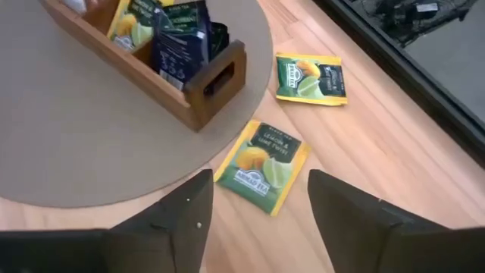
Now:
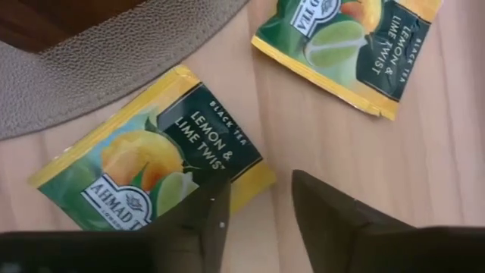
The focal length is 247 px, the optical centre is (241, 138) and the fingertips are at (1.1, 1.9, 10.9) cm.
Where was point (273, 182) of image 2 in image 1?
[312, 147]
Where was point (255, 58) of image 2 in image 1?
[279, 103]
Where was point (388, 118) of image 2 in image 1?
[345, 103]
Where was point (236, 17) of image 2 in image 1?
[265, 93]
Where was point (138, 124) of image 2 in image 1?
[244, 146]
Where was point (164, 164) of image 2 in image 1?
[261, 157]
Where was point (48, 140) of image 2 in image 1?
[212, 164]
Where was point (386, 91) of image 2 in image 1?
[338, 94]
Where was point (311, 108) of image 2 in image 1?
[312, 113]
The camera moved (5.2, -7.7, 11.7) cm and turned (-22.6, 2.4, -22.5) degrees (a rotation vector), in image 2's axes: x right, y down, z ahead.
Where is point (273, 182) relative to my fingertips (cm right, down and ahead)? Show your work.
Match in image 1: (312, 147)
Lens distortion: small
Corrected for the turn = (312, 147) rotated by (22.6, -2.4, 22.5) degrees = (314, 75)
Disparity in y = 75 - 182 = -107 px
Pixels from centre = 75 - 138 = -63 px
Depth = (focal length * move down - pixels from centre * move ahead) / disparity = (247 * (-7.7) - (-63) * 11.7) / (-107) = (-1901.9 - (-737.1)) / (-107) = -1164.8 / (-107) = 10.9 cm
Right of the camera = (x - centre x) * depth / focal length = (273 - 241) * 10.9 / 247 = 1.4 cm
Down from the camera = (y - centre y) * depth / focal length = (182 - 138) * 10.9 / 247 = 1.9 cm
From the fingertips = (right, down, depth) - fingertips = (1.4, 1.9, 10.9) - (1.1, 1.9, 10.9) = (0.3, 0.0, 0.0) cm
Between the fingers? yes
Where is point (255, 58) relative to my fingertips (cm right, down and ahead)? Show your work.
Match in image 1: (279, 103)
Lens distortion: small
Corrected for the turn = (279, 103) rotated by (22.6, -2.4, 22.5) degrees = (305, 14)
Disparity in x = 305 - 255 = 50 px
Pixels from centre = 305 - 241 = 64 px
Depth = (focal length * move right - pixels from centre * move ahead) / disparity = (247 * 5.2 - 64 * 11.7) / 50 = (1284.4 - 748.8) / 50 = 535.6 / 50 = 10.7 cm
Right of the camera = (x - centre x) * depth / focal length = (255 - 241) * 10.7 / 247 = 0.6 cm
Down from the camera = (y - centre y) * depth / focal length = (58 - 138) * 10.7 / 247 = -3.5 cm
From the fingertips = (right, down, depth) - fingertips = (0.6, -3.5, 10.7) - (1.1, 1.9, 10.9) = (-0.5, -5.4, -0.2) cm
Between the fingers? no
